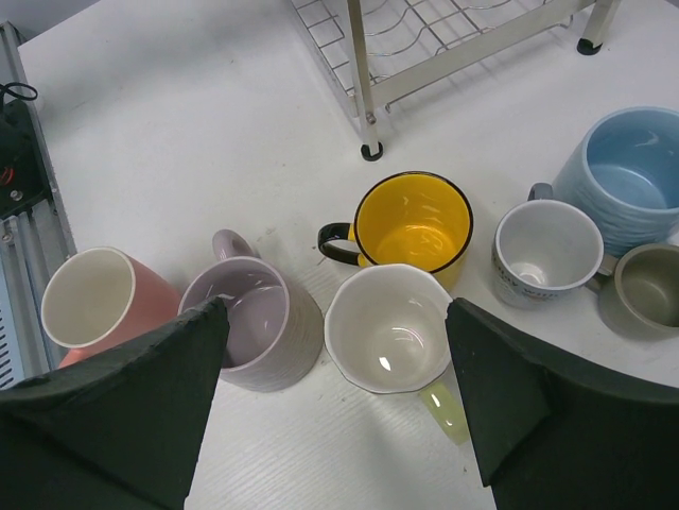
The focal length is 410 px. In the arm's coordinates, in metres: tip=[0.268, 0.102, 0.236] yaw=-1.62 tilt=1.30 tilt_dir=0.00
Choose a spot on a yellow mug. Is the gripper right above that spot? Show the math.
Yellow mug: at (414, 220)
Where the gripper would land: (388, 379)
Gap right in the image: about 0.031 m
Gap up in the image: about 0.140 m
Image right, in the arm's axes = (cos(yaw), sin(yaw)) = (cos(-1.62), sin(-1.62)) = (-0.049, -0.999)
Image up, in the arm's axes = (-sin(yaw), cos(yaw)) = (0.999, -0.049)
Move = gap right * image right + gap up * image up = 0.031 * (-0.049, -0.999) + 0.140 * (0.999, -0.049) = (0.138, -0.038) m
New position = tip + move = (0.268, 0.102) + (0.138, -0.038) = (0.406, 0.064) m
Distance to move = sqrt(0.138^2 + (-0.038)^2) = 0.143 m
Lined up (within 0.02 m)? 0.143 >= 0.02, so no
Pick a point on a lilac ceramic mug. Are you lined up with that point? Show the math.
Lilac ceramic mug: at (253, 367)
Where the gripper would land: (388, 379)
Gap right in the image: about -0.088 m
Gap up in the image: about 0.002 m
Image right, in the arm's axes = (cos(yaw), sin(yaw)) = (cos(-1.62), sin(-1.62)) = (-0.049, -0.999)
Image up, in the arm's axes = (-sin(yaw), cos(yaw)) = (0.999, -0.049)
Move = gap right * image right + gap up * image up = -0.088 * (-0.049, -0.999) + 0.002 * (0.999, -0.049) = (0.006, 0.088) m
New position = tip + move = (0.268, 0.102) + (0.006, 0.088) = (0.274, 0.190) m
Distance to move = sqrt(0.006^2 + 0.088^2) = 0.088 m
Lined up (within 0.02 m)? 0.088 >= 0.02, so no
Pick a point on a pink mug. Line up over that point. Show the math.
Pink mug: at (104, 300)
Where the gripper would land: (388, 379)
Gap right in the image: about -0.247 m
Gap up in the image: about 0.069 m
Image right, in the arm's axes = (cos(yaw), sin(yaw)) = (cos(-1.62), sin(-1.62)) = (-0.049, -0.999)
Image up, in the arm's axes = (-sin(yaw), cos(yaw)) = (0.999, -0.049)
Move = gap right * image right + gap up * image up = -0.247 * (-0.049, -0.999) + 0.069 * (0.999, -0.049) = (0.081, 0.243) m
New position = tip + move = (0.268, 0.102) + (0.081, 0.243) = (0.349, 0.345) m
Distance to move = sqrt(0.081^2 + 0.243^2) = 0.256 m
Already lined up (within 0.02 m)? 0.256 >= 0.02, so no
